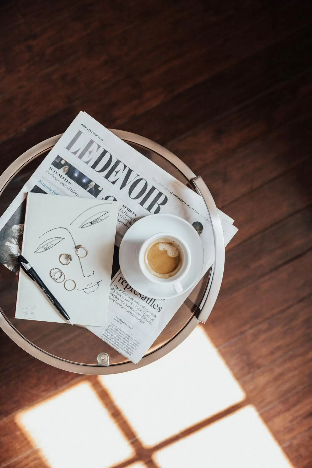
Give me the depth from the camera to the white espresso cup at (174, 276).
0.808 m
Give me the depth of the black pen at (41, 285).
0.829 m
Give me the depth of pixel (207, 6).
1.075 m
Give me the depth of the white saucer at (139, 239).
0.824 m
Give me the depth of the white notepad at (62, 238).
0.834 m
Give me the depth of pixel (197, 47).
1.072 m
